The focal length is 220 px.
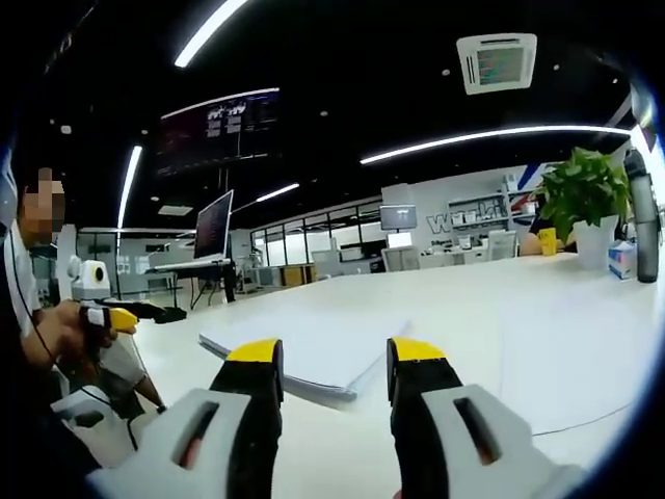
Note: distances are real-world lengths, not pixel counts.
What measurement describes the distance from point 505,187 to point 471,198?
94.4 centimetres

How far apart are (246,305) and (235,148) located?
1.926ft

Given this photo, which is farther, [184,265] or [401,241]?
[401,241]

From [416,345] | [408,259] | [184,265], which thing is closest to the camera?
[416,345]

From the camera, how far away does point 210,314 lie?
534 mm

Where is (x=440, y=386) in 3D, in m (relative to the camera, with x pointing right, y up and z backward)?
(0.039, -0.051, -0.061)

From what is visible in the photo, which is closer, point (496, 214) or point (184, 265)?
point (184, 265)

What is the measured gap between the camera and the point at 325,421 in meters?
0.126

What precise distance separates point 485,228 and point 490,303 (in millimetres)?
5089

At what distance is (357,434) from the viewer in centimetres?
10.8

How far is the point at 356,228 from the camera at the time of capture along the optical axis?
5.556 meters

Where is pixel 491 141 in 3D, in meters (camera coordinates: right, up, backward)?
(3.311, 2.187, -3.292)

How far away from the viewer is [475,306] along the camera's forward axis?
338 mm

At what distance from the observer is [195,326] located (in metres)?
0.399

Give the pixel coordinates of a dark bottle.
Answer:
(643, 224)

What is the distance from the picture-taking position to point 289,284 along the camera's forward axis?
5.615m

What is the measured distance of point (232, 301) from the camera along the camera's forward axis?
0.740m

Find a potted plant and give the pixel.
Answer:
[582,204]

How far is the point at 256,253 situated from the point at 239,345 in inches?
220.16

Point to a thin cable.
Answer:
(582,424)
